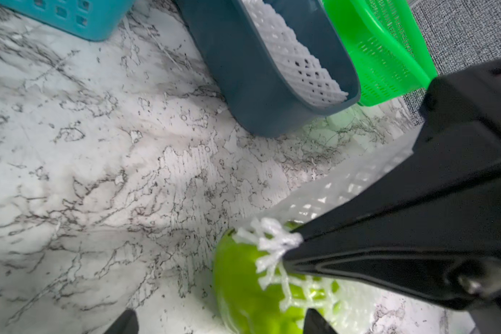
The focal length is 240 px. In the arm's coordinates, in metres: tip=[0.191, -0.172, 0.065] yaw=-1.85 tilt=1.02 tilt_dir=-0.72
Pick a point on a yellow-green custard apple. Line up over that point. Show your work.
Yellow-green custard apple: at (256, 311)
Where the gripper would land: (159, 313)
Gap right in the image ~ 0.026 m
Gap up in the image ~ 0.001 m
Image right, in the arm's axes = (cos(yaw), sin(yaw)) = (cos(-1.85), sin(-1.85)) = (-0.276, -0.961)
Image up, in the arm's axes = (-sin(yaw), cos(yaw)) = (0.961, -0.276)
Move = gap right * image right + gap up * image up = 0.026 * (-0.276, -0.961) + 0.001 * (0.961, -0.276) = (-0.006, -0.025) m
Goal = tip + move = (0.191, -0.172) + (-0.006, -0.025) = (0.185, -0.197) m
Distance to move = sqrt((-0.006)**2 + (-0.025)**2) = 0.026 m
Lined up to begin with (within 0.02 m)? 0.026 >= 0.02, so no
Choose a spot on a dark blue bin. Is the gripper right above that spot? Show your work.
Dark blue bin: at (236, 57)
Where the gripper would land: (159, 313)
Gap right in the image ~ 0.031 m
Gap up in the image ~ 0.169 m
Image right, in the arm's axes = (cos(yaw), sin(yaw)) = (cos(-1.85), sin(-1.85)) = (-0.276, -0.961)
Image up, in the arm's axes = (-sin(yaw), cos(yaw)) = (0.961, -0.276)
Move = gap right * image right + gap up * image up = 0.031 * (-0.276, -0.961) + 0.169 * (0.961, -0.276) = (0.154, -0.076) m
Goal = tip + move = (0.191, -0.172) + (0.154, -0.076) = (0.345, -0.248) m
Distance to move = sqrt(0.154**2 + (-0.076)**2) = 0.172 m
Lined up (within 0.02 m)? 0.172 >= 0.02, so no
